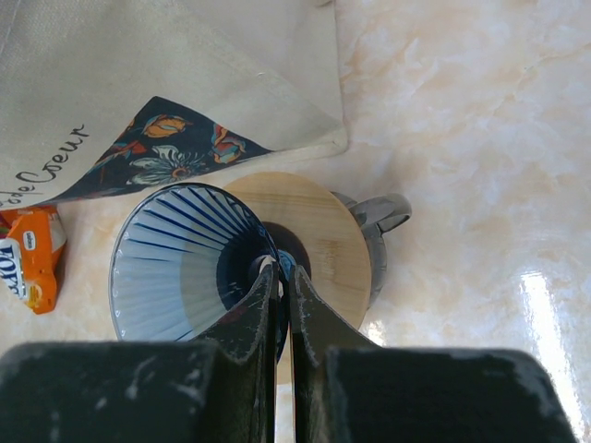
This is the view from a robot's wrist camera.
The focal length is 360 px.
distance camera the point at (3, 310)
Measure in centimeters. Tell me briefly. Seen from the camera, the point at (3, 310) lies at a depth of 48.6cm.
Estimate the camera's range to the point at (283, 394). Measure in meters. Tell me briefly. From the lens, the point at (283, 394) is about 0.104m away.
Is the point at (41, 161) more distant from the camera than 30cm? no
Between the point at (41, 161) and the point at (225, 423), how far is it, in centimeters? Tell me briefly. The segment joining the point at (225, 423) and the point at (41, 161) has a length of 20.3cm.
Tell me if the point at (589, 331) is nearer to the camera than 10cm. no
